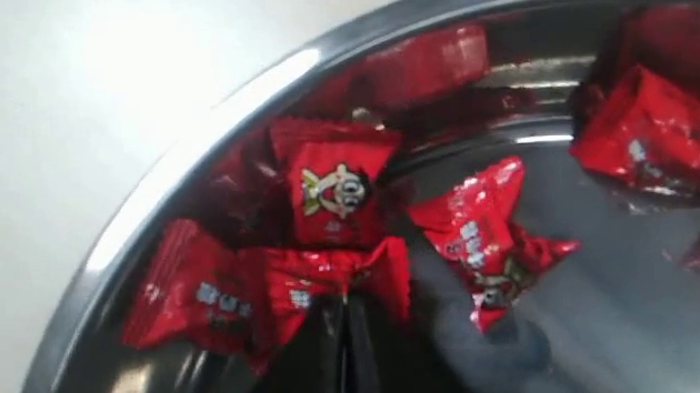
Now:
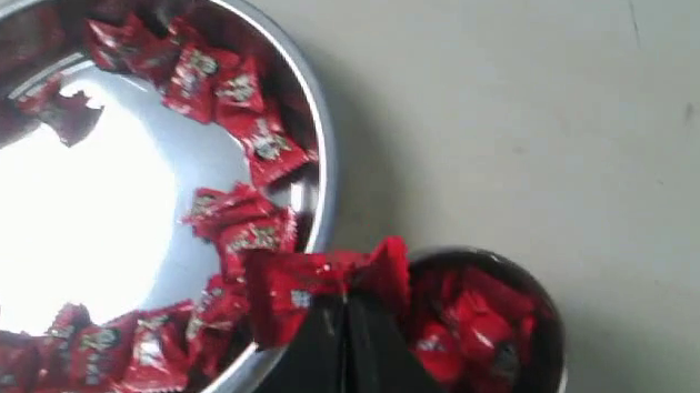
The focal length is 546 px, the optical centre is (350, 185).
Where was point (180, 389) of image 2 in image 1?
out of view
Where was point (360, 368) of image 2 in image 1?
on the gripper
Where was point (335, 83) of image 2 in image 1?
out of view
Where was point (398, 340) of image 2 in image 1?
on the gripper
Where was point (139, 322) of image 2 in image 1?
out of view
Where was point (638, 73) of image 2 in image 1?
out of view
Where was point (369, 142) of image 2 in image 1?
out of view
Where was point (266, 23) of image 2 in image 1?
out of view
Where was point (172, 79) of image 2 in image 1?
out of view
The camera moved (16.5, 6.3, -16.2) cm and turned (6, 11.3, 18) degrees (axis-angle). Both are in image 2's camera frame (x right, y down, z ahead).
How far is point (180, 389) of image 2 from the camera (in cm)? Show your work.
In image 1: out of view, so can't triangulate
Depth by eye ≈ 22.6 cm
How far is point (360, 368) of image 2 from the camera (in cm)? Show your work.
In image 1: it moves with the camera, so can't triangulate
Depth by eye ≈ 8.6 cm
